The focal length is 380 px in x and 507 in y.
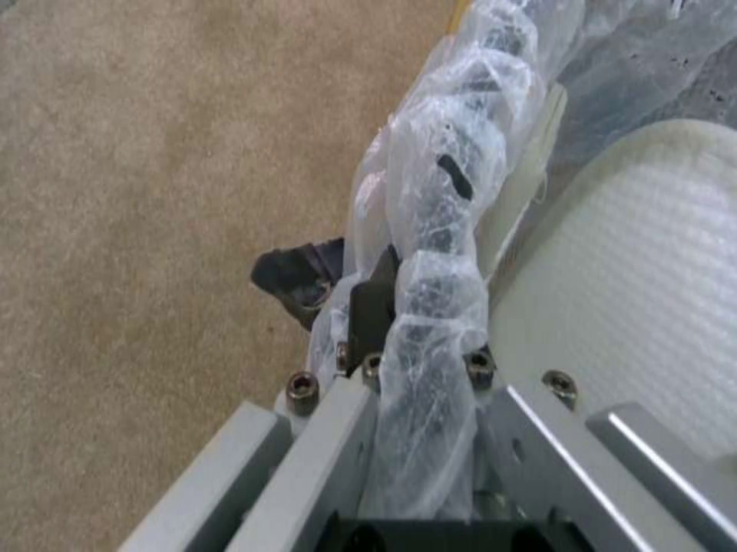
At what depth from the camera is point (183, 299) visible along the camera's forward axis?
0.396m

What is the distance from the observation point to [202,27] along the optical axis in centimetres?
53.7

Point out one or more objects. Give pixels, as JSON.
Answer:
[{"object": "slipper", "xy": [637, 291]}]

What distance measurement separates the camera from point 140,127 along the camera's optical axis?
1.498 ft

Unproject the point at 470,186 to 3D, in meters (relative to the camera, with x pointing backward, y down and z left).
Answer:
(-0.114, -0.021, -0.031)

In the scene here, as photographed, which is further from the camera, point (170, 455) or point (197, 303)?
point (197, 303)

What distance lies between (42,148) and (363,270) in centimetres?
46.5

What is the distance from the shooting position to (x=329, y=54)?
581 mm

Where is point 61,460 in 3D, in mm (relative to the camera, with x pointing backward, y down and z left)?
(-320, 118, 265)

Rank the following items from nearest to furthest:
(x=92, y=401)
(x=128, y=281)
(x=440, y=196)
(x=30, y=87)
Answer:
(x=440, y=196) → (x=92, y=401) → (x=128, y=281) → (x=30, y=87)

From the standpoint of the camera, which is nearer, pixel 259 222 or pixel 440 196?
pixel 440 196

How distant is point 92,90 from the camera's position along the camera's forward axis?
460 mm

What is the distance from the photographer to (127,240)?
0.403 meters

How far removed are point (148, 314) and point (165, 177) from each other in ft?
0.437

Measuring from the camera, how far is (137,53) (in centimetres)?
49.5

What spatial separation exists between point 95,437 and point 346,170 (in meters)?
0.353

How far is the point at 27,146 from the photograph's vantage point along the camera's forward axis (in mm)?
415

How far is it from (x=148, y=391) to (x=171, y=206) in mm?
163
